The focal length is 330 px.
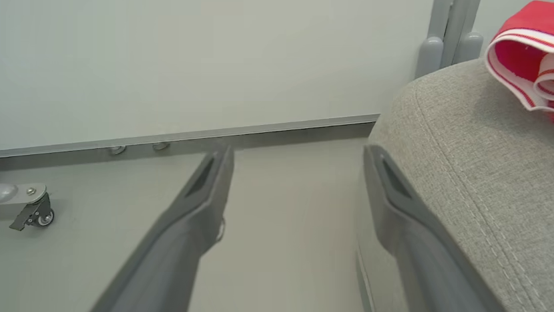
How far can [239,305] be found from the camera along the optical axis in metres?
0.50

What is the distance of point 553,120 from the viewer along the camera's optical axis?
0.20 metres

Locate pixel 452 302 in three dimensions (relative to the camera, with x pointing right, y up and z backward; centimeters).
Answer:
(3.2, -2.7, -6.1)

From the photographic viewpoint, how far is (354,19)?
508 millimetres

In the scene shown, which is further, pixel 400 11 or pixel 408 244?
pixel 400 11

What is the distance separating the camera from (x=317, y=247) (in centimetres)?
54.7

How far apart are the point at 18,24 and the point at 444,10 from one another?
2.262ft

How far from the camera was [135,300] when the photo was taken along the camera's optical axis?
0.205 ft

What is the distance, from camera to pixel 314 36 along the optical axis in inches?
20.82

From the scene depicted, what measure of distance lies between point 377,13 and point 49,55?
0.55 m

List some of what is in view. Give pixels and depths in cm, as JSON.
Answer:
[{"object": "pale wall panel", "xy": [159, 8], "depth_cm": 49.3}, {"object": "seat", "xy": [527, 208], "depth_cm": 18.2}]

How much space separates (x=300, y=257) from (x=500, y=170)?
384 mm

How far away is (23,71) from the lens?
564 mm

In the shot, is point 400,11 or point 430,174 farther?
point 400,11

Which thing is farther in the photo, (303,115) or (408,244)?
(303,115)

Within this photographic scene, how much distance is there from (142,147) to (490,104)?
71.8 centimetres

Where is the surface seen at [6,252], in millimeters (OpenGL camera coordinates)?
(-498, -177, -613)

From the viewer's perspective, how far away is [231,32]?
522 mm
